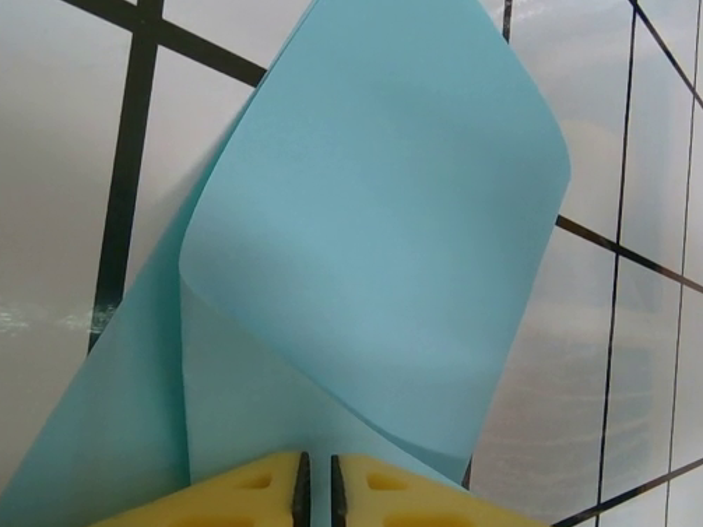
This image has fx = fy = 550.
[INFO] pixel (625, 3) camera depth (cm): 22.6
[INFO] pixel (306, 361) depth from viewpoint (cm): 10.0
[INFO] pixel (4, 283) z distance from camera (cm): 6.4
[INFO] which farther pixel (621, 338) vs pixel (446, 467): pixel (621, 338)
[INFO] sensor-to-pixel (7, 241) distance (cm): 6.4
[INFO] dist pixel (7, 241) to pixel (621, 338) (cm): 22.6
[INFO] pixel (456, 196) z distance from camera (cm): 13.8
